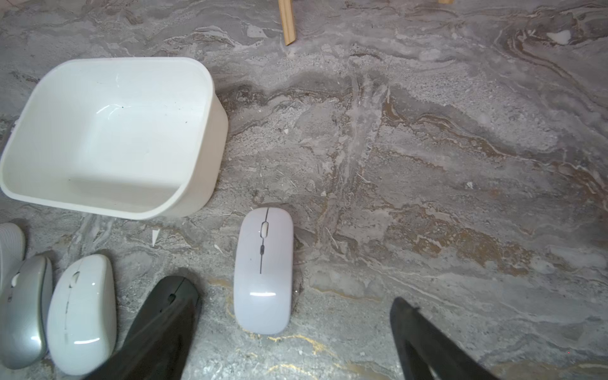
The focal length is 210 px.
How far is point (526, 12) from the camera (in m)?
0.250
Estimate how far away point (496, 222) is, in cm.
20.1
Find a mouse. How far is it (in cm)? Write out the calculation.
Location: (264, 246)
Edges: (234, 270), (292, 271)
Size in the image = √((292 - 234)² + (271 - 270)²) = 58 px
True size ≈ 5.4 cm
Distance = focal length · true size / size in the image = 210 · 5.4 / 58 = 19.6 cm
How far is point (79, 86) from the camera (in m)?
0.279
